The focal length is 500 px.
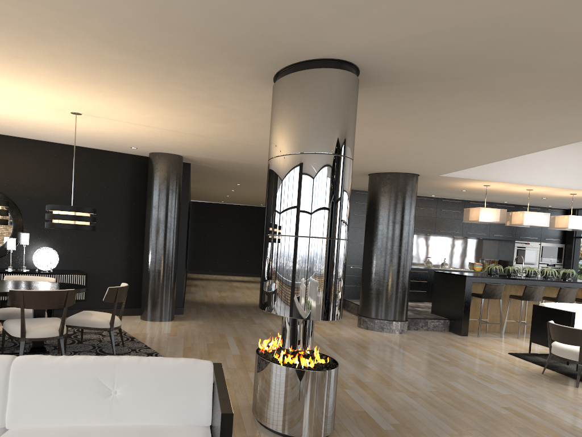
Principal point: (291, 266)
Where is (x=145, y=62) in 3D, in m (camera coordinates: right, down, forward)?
(-1.11, -1.56, 3.83)

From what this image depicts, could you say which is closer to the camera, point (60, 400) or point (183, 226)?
point (60, 400)

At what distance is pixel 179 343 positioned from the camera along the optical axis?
6649 millimetres

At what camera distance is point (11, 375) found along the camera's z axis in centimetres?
238

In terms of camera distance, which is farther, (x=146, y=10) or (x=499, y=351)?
(x=499, y=351)

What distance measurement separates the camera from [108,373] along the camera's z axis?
2.48 m

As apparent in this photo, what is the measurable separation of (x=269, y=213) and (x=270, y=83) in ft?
3.72

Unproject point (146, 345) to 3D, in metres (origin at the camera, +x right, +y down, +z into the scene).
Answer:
(-1.84, 1.00, 6.39)

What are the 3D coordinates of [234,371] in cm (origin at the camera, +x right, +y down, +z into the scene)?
(-62, 114, 547)

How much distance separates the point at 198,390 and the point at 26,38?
9.15ft

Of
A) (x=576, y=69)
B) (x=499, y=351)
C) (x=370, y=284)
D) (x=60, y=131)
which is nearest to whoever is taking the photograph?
(x=576, y=69)

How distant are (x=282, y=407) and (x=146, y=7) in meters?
2.76

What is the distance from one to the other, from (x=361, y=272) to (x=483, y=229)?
328 centimetres

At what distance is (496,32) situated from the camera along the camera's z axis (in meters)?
2.92

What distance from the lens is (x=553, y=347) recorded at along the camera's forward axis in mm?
6168

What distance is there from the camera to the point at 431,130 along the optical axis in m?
5.39

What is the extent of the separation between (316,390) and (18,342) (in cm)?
423

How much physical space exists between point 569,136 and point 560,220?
4.95 m

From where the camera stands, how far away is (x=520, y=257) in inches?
489

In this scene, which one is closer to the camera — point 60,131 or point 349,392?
point 349,392

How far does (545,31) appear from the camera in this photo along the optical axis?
286cm

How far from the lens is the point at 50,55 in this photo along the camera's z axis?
3.83 m

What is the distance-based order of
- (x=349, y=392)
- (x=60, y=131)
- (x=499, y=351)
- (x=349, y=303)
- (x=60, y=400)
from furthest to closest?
(x=349, y=303) > (x=499, y=351) > (x=60, y=131) > (x=349, y=392) > (x=60, y=400)
